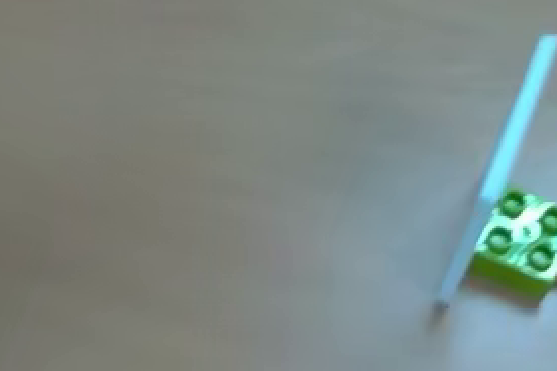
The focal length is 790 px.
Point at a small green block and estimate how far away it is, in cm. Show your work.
Position in the image: (525, 253)
Edges: (515, 291), (551, 201)
Span in pixels = sqrt((551 - 515)^2 + (291 - 201)^2) = 97 px
Actual span: about 3.8 cm
Depth = focal length * actual span / span in pixels = 790 * 3.8 / 97 = 30.9 cm
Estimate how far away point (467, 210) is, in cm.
32.8
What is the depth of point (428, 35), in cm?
37.8
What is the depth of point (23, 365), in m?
0.30
